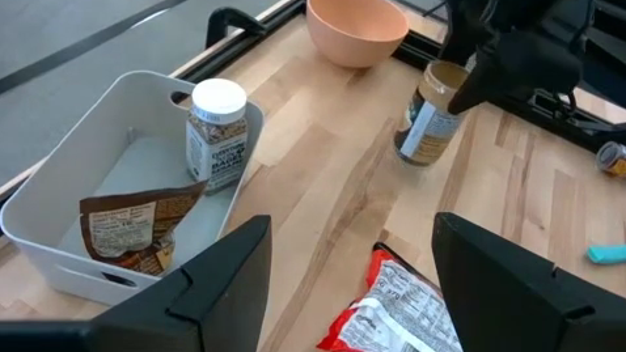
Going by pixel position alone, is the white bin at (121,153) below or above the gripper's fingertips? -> Above.
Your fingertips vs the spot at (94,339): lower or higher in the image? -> Higher.
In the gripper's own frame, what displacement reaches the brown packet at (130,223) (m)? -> 0.133 m left, 0.080 m down, 0.150 m forward.
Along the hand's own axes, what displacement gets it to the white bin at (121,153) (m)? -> 0.203 m left, 0.084 m down, 0.296 m forward.
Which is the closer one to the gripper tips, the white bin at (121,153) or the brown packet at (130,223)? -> The brown packet.
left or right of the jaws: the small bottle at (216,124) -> Left.
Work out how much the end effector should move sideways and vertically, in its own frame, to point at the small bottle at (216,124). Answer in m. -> 0.093 m left, 0.039 m down.
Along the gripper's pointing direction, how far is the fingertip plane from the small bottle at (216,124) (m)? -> 0.242 m.
